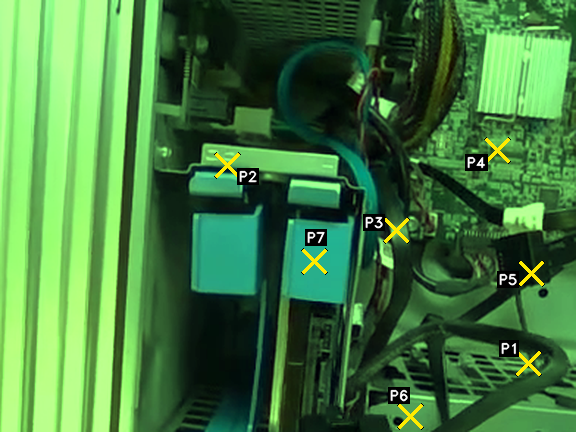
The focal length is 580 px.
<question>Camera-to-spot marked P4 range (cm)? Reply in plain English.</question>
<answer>Around 31.4cm.</answer>
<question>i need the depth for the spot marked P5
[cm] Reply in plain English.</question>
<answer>Looks like 14.6cm.</answer>
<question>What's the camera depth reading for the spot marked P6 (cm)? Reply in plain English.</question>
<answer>I'd estimate 24.4cm.</answer>
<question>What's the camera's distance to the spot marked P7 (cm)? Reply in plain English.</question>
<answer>Roughly 18.8cm from the viewpoint.</answer>
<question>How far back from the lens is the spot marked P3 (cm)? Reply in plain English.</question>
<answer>Approximately 22.1cm.</answer>
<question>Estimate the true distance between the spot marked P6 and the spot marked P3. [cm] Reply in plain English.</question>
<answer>~8.5cm</answer>
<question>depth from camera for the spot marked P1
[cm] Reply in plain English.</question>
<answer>I'd estimate 30.9cm.</answer>
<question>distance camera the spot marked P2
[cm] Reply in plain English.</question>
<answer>Roughly 18.9cm.</answer>
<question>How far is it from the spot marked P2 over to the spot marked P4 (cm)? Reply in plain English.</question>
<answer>My estimate is 18.3cm.</answer>
